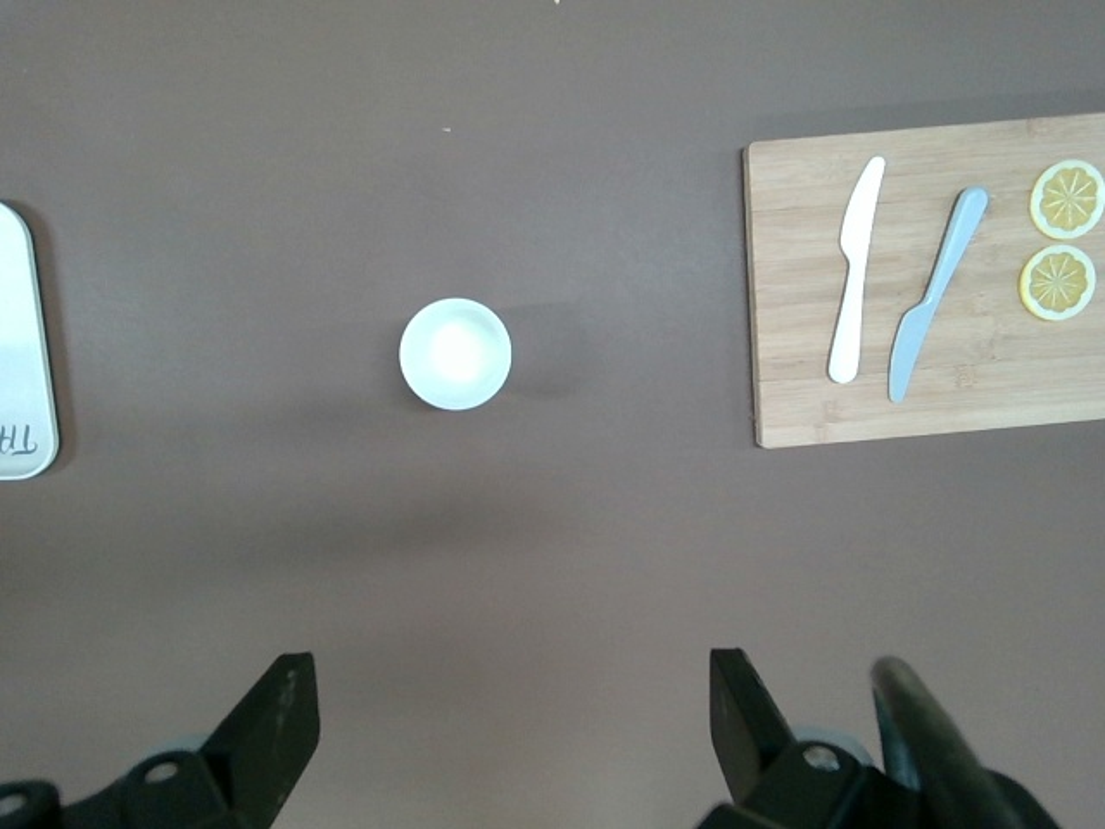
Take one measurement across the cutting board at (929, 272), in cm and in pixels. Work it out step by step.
Physical size ≈ 23.8 cm
Endpoints: (918, 130), (943, 433)
Size in the image = √((943 - 918)² + (433 - 130)²) = 304 px
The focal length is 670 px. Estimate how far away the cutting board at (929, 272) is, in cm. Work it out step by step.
Depth = focal length × physical size / size in the image = 670 × 23.8 / 304 = 52.5 cm
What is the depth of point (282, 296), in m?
0.53
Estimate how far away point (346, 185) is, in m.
0.52
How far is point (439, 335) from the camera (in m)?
0.46
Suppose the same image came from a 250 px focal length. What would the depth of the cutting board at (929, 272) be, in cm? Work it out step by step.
Depth = focal length × physical size / size in the image = 250 × 23.8 / 304 = 19.6 cm
